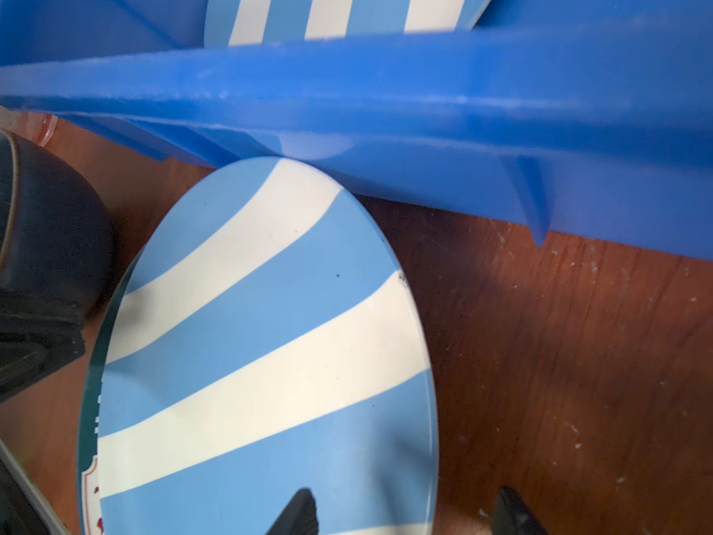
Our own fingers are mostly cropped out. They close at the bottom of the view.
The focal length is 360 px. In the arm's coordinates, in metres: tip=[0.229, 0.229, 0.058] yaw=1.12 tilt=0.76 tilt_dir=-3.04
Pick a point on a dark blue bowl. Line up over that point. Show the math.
Dark blue bowl: pixel (23, 228)
Where the gripper would land: (416, 494)
Offset right in the image ≈ -0.237 m
Offset up in the image ≈ 0.109 m
Image right, in the arm's axes = (cos(yaw), sin(yaw)) = (cos(1.12), sin(1.12)) = (0.436, 0.900)
Image up, in the arm's axes = (-sin(yaw), cos(yaw)) = (-0.900, 0.436)
Move = offset right * image right + offset up * image up = -0.237 * (0.436, 0.900) + 0.109 * (-0.900, 0.436) = (-0.201, -0.166) m
Target = tip + move = (0.229, 0.229) + (-0.201, -0.166) = (0.028, 0.063) m
Length of the move = sqrt((-0.201)^2 + (-0.166)^2) = 0.261 m
Lined up before the move (within 0.02 m)? 0.261 >= 0.02, so no
